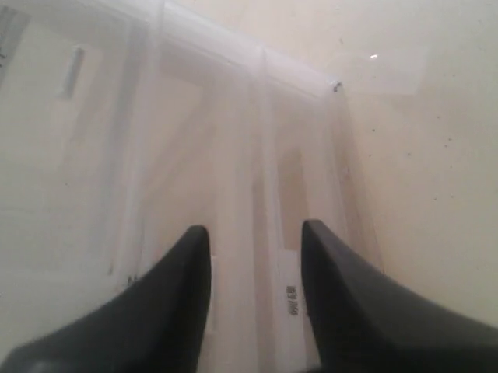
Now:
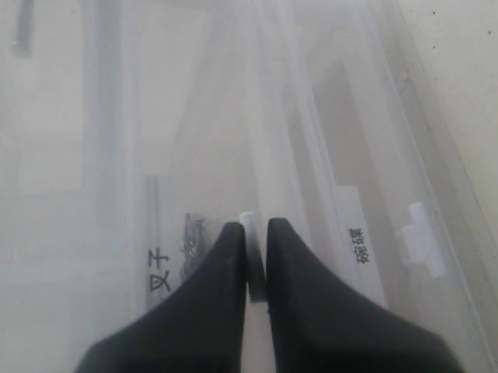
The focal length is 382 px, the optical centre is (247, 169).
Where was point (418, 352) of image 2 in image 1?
on the gripper
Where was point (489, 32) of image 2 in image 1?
[409, 154]
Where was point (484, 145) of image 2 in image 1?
[395, 235]
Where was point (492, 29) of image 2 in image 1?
[409, 152]
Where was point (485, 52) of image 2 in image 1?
[403, 167]
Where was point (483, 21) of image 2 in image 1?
[404, 144]
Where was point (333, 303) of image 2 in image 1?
on the gripper
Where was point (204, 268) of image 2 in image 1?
on the gripper
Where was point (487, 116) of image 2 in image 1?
[399, 214]
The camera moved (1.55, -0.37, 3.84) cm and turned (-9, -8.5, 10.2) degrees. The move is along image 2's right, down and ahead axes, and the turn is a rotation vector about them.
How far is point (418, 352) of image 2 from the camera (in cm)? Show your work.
Same point in image 1: it moves with the camera, so can't triangulate
Depth by eye ~ 5.3 cm
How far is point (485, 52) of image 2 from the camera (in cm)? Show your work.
Same point in image 1: (403, 167)
Lens distortion: small
Corrected for the turn = (403, 167) rotated by (9, 8.5, -10.2) degrees = (469, 68)
Disparity in x = 469 - 485 = -16 px
Pixels from centre = 469 - 247 = 222 px
Depth = (focal length * move right - pixels from centre * move ahead) / disparity = (382 * 1.55 - 222 * 3.84) / (-16) = (592.1 - 852.48) / (-16) = -260.38 / (-16) = 16.3 cm
